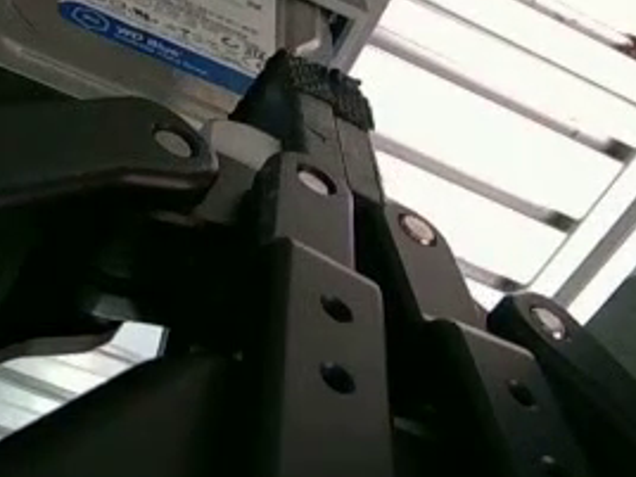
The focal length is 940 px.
Q1. From this vantage point, how far off is point (117,238) (m)? No need to be exact.
A1. 0.11m

Q2. Depth of point (281,285) from the viewer (m)? No need to be exact.
A2. 0.10m

Q3. How far back from the lens is point (323,390) (m)? No need to be exact.
A3. 0.09m

Q4. From the camera, how far is point (580,231) (m)? No need to be exact.
A4. 0.42m

Q5. What's the distance to point (622,350) from the camera position (m)? No need to be exact.
A5. 1.58m

Q6. What's the range from the camera to point (537,77) (m)? No need to be exact.
A6. 0.37m

Q7. Determine the distance from point (537,77) to point (323,390). (in m) No need to be exact.
A7. 0.31m

